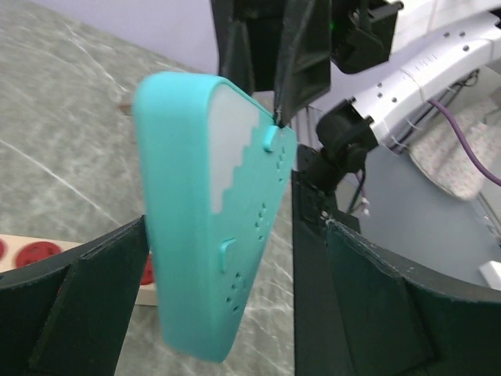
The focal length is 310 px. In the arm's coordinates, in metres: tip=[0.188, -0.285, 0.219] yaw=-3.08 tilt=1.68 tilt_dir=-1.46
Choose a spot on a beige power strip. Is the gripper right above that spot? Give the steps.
Beige power strip: at (19, 251)
Going straight down, the gripper lands at: (237, 226)
Gap right in the image ≈ -0.151 m
Gap up in the image ≈ 0.057 m (measured parallel to the ground, though from here the point appears below the landing spot)
Image right, in the arm's axes = (cos(yaw), sin(yaw)) = (cos(-3.08), sin(-3.08)) = (-0.998, -0.062)
Image up, in the arm's axes = (-sin(yaw), cos(yaw)) = (0.062, -0.998)
Move = gap right * image right + gap up * image up = -0.151 * (-0.998, -0.062) + 0.057 * (0.062, -0.998) = (0.154, -0.048) m
Goal = tip + move = (0.188, -0.285) + (0.154, -0.048) = (0.342, -0.333) m
Length of the move = sqrt(0.154^2 + (-0.048)^2) = 0.161 m
Lined up (within 0.02 m)? 0.161 >= 0.02, so no
